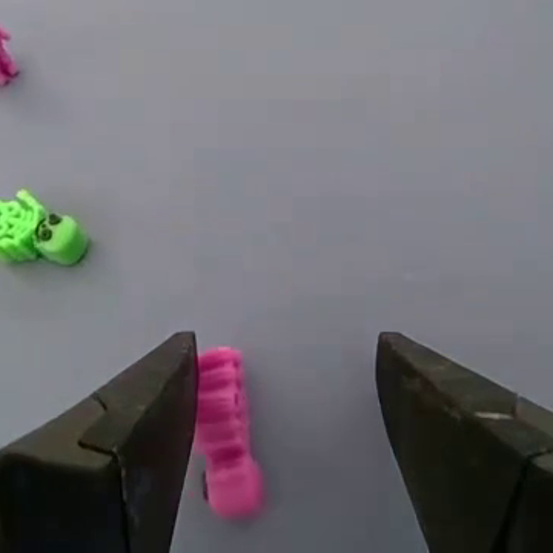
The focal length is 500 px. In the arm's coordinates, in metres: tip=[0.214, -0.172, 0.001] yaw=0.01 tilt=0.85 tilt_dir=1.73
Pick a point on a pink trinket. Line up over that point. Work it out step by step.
Pink trinket: at (228, 430)
Going straight down, the gripper lands at: (291, 373)
Offset right in the image ≈ -0.014 m
Offset up in the image ≈ -0.014 m
Image right, in the arm's axes = (cos(yaw), sin(yaw)) = (cos(0.01), sin(0.01)) = (1.000, 0.010)
Image up, in the arm's axes = (-sin(yaw), cos(yaw)) = (-0.010, 1.000)
Move = offset right × image right + offset up × image up = -0.014 × (1.000, 0.010) + (-0.014) × (-0.010, 1.000) = (-0.014, -0.014) m
New position = tip + move = (0.214, -0.172) + (-0.014, -0.014) = (0.200, -0.186) m
Length of the move = √((-0.014)² + (-0.014)²) = 0.01980 m
Lined up already (within 0.02 m)? 0.01980 < 0.02, so yes
